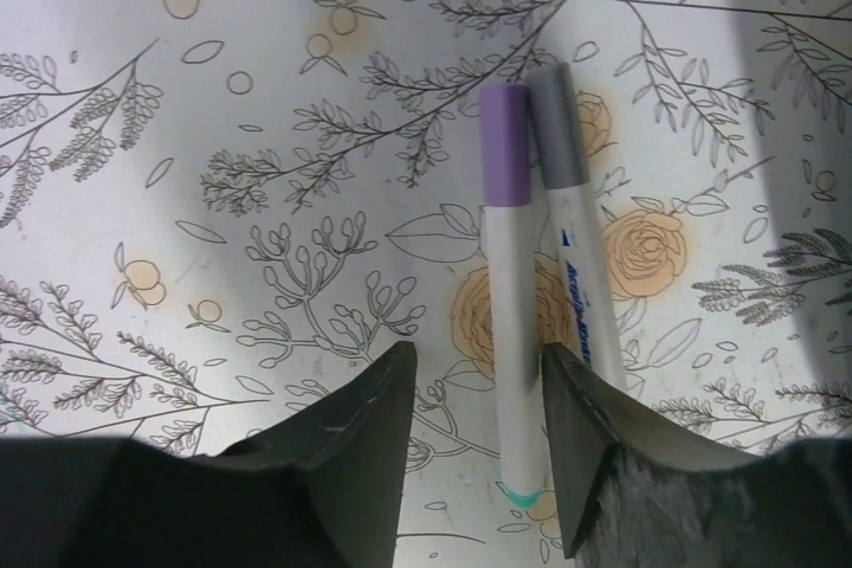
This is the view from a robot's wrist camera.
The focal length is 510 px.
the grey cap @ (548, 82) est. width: 1.2 cm
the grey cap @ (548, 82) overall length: 3.0 cm
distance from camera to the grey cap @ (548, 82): 12.7 cm
